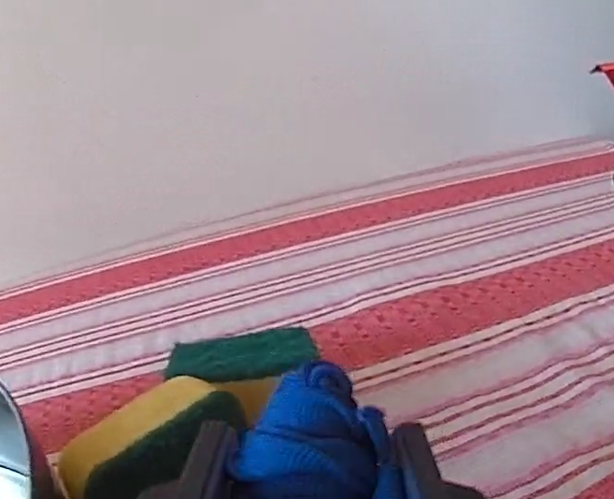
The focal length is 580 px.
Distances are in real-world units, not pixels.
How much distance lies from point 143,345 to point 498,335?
0.677 ft

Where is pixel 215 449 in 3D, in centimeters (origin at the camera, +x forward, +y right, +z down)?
(10.3, -1.7, 3.8)

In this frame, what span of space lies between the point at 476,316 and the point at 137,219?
0.313 meters

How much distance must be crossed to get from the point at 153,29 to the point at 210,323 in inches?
10.13

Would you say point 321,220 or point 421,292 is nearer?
point 421,292

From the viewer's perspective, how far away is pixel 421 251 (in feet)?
1.298

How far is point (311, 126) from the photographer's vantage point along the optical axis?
20.53 inches

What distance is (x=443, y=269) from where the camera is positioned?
0.365 m

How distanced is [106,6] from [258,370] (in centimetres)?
34.8

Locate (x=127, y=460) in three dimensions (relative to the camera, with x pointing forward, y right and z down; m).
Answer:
(0.164, -0.056, 0.065)

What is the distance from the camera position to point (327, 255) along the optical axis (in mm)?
412

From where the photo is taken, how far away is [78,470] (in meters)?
0.162

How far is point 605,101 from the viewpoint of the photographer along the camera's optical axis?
629 millimetres

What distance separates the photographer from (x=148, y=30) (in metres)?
0.441

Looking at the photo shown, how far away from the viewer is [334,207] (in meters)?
0.501

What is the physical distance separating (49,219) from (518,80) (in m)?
0.492

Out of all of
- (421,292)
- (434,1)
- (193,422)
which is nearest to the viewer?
(193,422)

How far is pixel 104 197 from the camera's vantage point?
18.84 inches

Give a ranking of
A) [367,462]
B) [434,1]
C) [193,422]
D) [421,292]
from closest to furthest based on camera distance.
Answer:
1. [367,462]
2. [193,422]
3. [421,292]
4. [434,1]

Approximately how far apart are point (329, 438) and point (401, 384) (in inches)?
6.76

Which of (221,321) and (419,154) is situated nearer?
(221,321)

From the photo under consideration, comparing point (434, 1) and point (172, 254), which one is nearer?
point (172, 254)

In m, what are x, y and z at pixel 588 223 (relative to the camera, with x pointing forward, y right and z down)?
(0.402, 0.214, -0.023)
